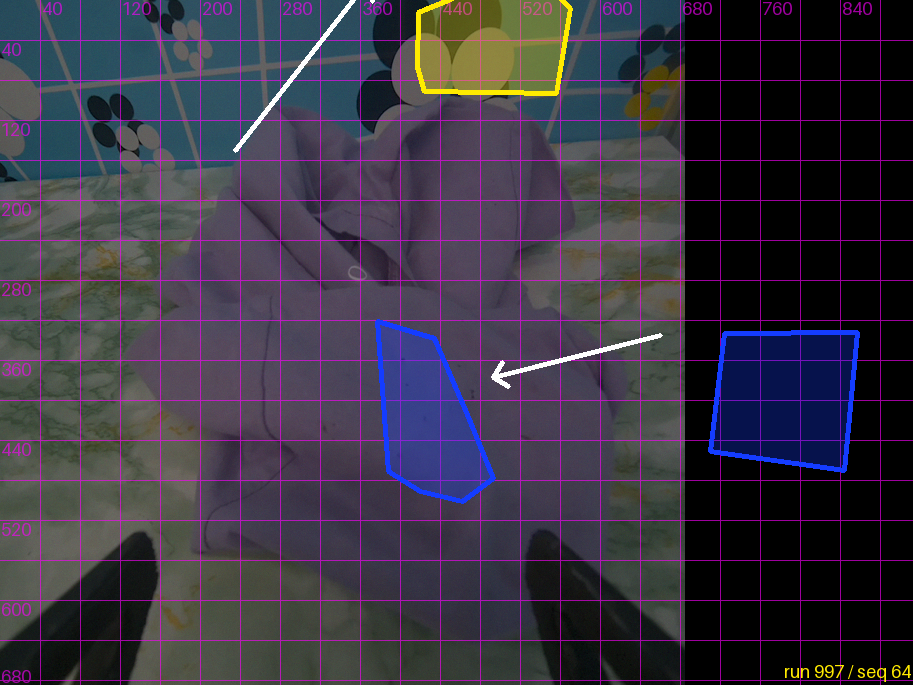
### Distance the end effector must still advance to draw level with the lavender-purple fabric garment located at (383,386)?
56 millimeters

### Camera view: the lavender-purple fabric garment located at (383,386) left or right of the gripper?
right

